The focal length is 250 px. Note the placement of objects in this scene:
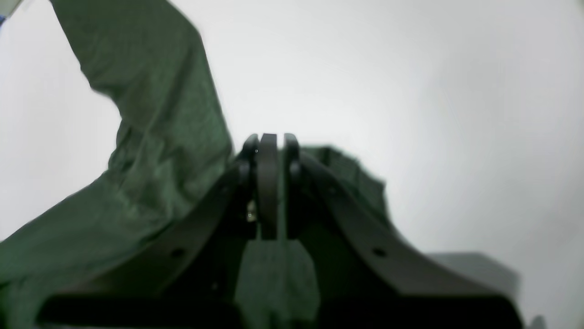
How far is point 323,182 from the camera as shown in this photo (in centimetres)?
8.7

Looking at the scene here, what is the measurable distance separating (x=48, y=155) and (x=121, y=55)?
0.181 m

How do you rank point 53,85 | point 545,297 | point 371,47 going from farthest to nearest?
1. point 53,85
2. point 371,47
3. point 545,297

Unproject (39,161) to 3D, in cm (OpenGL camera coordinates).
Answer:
(-34.7, 0.5, -33.9)

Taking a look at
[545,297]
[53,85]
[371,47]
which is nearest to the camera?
[545,297]

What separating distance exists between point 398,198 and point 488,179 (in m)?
0.053

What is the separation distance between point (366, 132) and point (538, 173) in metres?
0.101

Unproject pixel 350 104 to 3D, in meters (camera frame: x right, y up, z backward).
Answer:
(0.044, 0.045, -0.188)

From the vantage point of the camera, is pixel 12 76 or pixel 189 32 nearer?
pixel 189 32

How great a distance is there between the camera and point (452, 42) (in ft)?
0.552

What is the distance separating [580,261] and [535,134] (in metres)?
0.072

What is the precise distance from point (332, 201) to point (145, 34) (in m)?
0.312

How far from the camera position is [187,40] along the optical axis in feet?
0.829

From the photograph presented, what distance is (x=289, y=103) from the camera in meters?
0.207

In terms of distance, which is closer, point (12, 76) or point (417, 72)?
point (417, 72)

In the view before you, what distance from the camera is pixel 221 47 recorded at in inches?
9.49

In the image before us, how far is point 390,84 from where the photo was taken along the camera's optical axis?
0.588 ft

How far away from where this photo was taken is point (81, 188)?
0.295 meters

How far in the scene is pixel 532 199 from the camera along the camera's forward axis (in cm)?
14.1

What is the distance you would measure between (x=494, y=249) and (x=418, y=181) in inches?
2.19

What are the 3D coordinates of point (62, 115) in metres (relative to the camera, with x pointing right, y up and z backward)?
(-0.307, 0.066, -0.332)

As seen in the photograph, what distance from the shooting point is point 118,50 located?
0.283 metres

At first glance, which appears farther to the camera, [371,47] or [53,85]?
[53,85]
